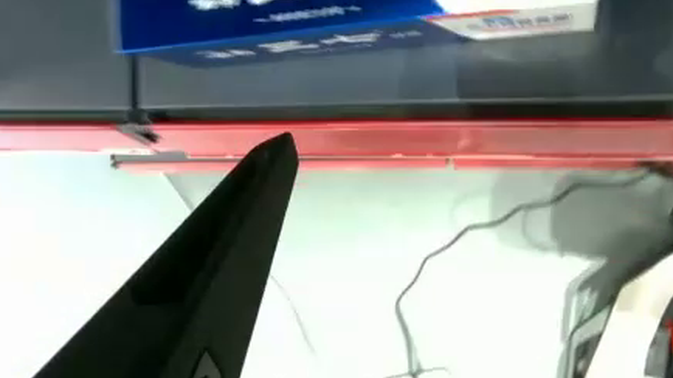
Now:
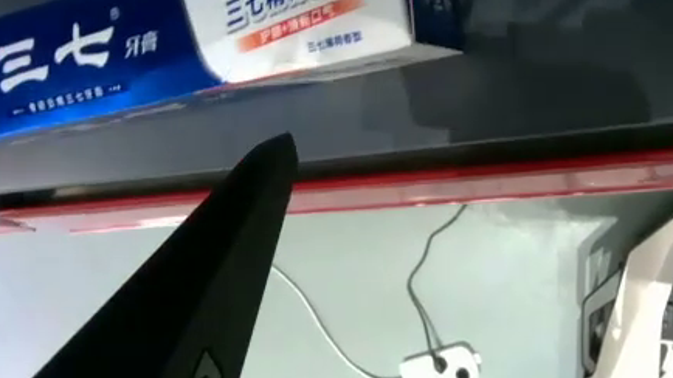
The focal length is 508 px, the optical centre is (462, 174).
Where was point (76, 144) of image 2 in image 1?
[242, 72]
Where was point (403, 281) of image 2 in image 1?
[392, 301]
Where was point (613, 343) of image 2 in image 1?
[597, 374]
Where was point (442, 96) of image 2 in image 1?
[570, 61]
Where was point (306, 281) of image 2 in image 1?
[295, 290]
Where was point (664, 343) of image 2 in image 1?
out of view
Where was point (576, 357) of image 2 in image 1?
out of view
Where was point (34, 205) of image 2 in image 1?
[184, 122]
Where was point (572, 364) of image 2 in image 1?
out of view
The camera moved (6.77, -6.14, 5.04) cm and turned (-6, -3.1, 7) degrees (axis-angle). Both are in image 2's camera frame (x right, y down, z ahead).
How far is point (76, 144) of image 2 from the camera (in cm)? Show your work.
Match in image 1: (242, 72)
Lens distortion: small
Without the rotation = (242, 72) rotated by (6, 3.1, -7) degrees = (255, 45)
Parallax in x = 255 - 76 = 179 px
Pixels from centre = 255 - 462 = -207 px
Depth = (focal length · move right - pixels from centre · move ahead) / parallax = (508 · 6.77 - (-207) · 5.04) / 179 = (3439.16 - (-1043.28)) / 179 = 4482.44 / 179 = 25.0 cm
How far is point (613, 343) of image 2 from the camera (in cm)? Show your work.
Match in image 1: (597, 374)
Lens distortion: small
Without the rotation = (597, 374) rotated by (6, 3.1, -7) degrees = (642, 299)
Parallax in y = 299 - 343 = -44 px
Pixels from centre = 299 - 174 = 125 px
Depth = (focal length · move down - pixels from centre · move ahead) / parallax = (508 · (-6.14) - 125 · 5.04) / (-44) = (-3119.12 - 630) / (-44) = -3749.12 / (-44) = 85.2 cm
